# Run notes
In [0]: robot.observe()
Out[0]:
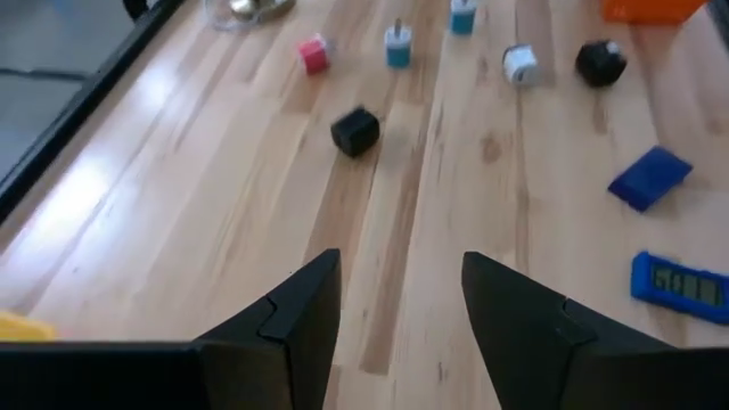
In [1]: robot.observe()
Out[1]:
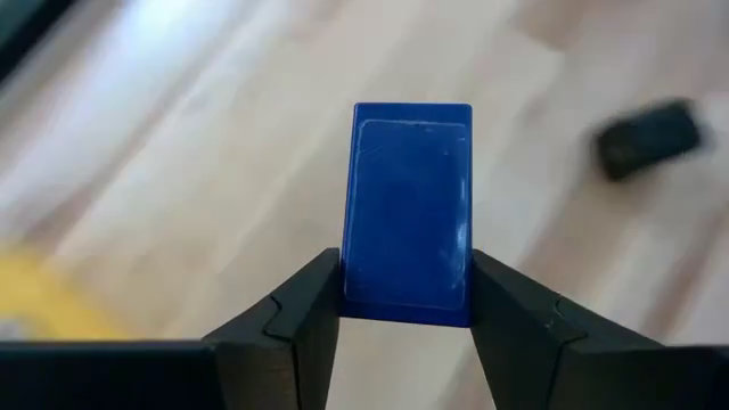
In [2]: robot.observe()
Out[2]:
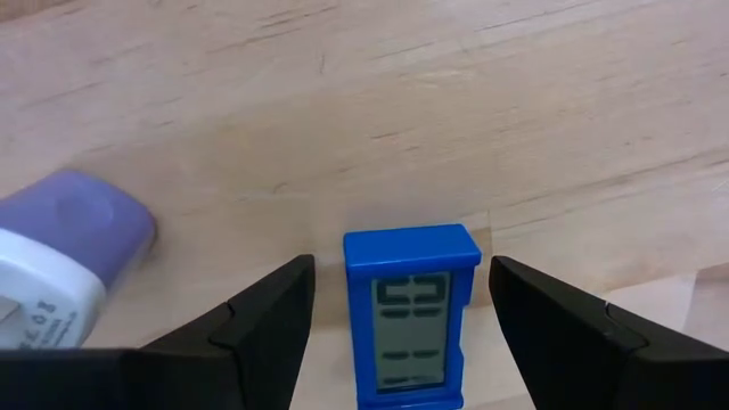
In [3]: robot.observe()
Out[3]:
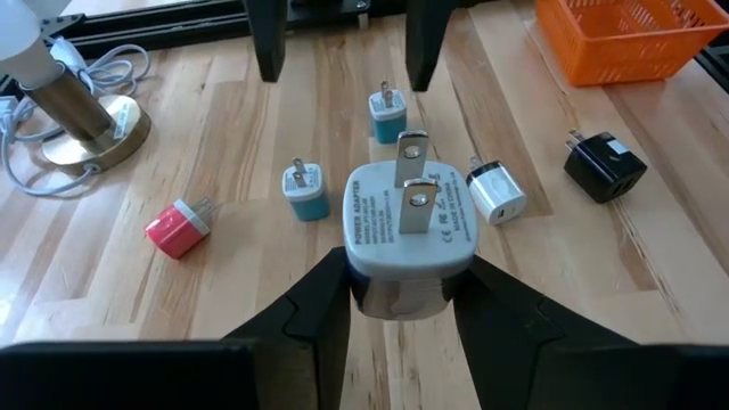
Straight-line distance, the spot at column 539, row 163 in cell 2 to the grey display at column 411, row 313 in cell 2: 5.6 cm.
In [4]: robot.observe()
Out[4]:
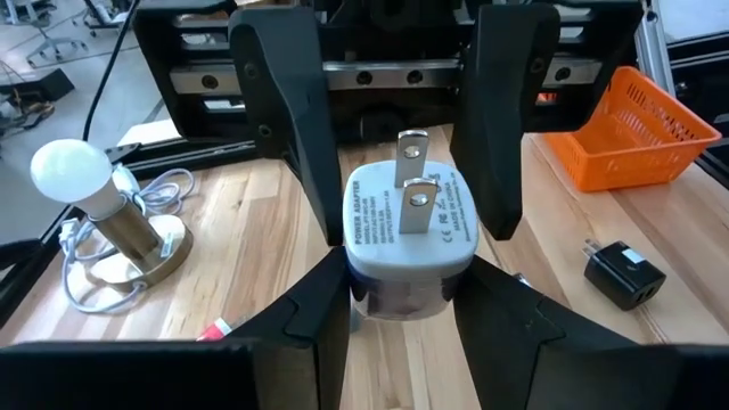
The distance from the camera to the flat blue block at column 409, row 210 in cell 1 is 9.8 cm.
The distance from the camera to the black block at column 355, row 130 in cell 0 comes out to 35.2 cm.
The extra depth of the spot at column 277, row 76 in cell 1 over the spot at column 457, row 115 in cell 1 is 12.3 cm.
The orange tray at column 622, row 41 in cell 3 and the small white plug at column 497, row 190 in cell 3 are 17.4 cm apart.
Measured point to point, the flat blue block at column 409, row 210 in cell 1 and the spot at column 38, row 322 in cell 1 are 22.5 cm apart.
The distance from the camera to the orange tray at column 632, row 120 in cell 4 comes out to 40.8 cm.
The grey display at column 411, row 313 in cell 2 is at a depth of 10.2 cm.
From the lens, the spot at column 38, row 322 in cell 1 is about 20.0 cm away.
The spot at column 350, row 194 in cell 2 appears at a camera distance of 10.2 cm.
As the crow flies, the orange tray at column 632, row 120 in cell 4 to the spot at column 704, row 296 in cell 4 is 21.8 cm.
